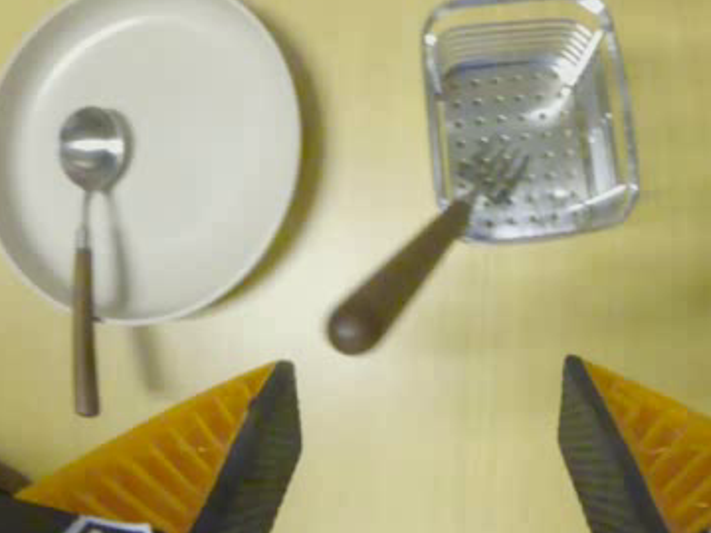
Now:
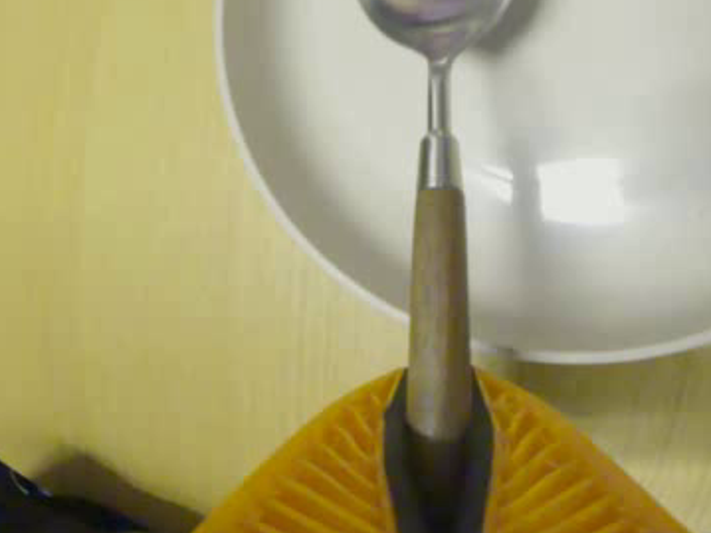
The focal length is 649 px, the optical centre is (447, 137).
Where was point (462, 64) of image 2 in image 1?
[96, 195]
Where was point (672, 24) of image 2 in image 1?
[188, 172]
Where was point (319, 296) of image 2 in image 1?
[29, 310]
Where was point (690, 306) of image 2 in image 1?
[173, 312]
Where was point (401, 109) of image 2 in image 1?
[65, 210]
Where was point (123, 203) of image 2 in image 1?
out of view
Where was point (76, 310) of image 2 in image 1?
out of view
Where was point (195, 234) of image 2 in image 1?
out of view
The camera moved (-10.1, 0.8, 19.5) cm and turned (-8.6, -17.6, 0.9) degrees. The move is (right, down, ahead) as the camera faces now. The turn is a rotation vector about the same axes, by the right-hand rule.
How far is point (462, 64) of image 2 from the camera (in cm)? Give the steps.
Same point in image 1: (96, 195)
Lens distortion: too large to triangulate
Depth by eye: about 20.3 cm
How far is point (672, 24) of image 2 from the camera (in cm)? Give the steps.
Same point in image 1: (188, 172)
Lens distortion: too large to triangulate
Depth by eye: about 18.1 cm
